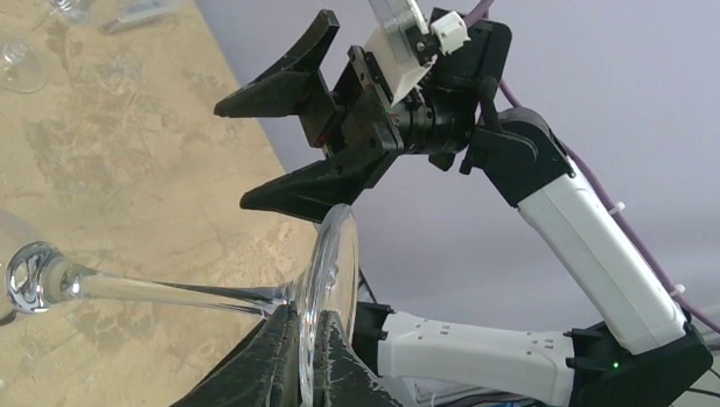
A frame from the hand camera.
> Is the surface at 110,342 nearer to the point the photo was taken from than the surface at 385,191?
Yes
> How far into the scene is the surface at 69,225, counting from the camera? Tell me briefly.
441 mm or so.
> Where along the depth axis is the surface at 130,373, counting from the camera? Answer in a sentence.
I'd estimate 432 mm.
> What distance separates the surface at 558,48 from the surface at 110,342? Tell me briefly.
Straight line: 663 mm.
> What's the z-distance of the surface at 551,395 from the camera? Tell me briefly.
Depth: 482 mm.
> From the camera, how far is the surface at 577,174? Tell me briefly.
Depth: 432 mm.
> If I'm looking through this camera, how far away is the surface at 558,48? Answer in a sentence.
The depth is 714 mm.
